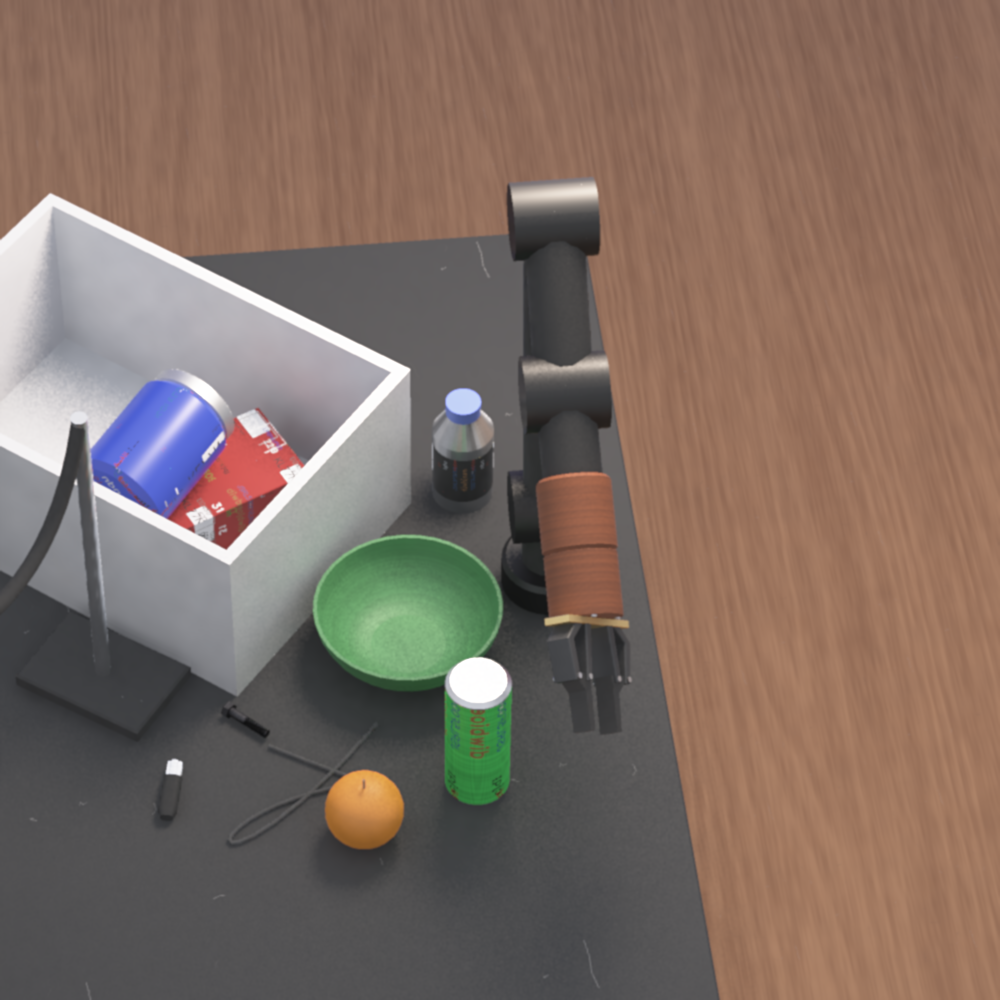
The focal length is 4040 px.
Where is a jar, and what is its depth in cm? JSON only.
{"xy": [163, 441], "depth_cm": 337.0}
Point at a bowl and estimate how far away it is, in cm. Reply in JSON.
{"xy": [407, 611], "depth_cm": 344.2}
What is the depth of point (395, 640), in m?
3.421
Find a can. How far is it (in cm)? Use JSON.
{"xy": [477, 731], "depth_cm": 323.3}
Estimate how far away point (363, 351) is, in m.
3.415
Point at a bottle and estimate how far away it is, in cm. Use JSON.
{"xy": [462, 454], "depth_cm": 346.5}
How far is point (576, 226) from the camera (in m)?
3.172
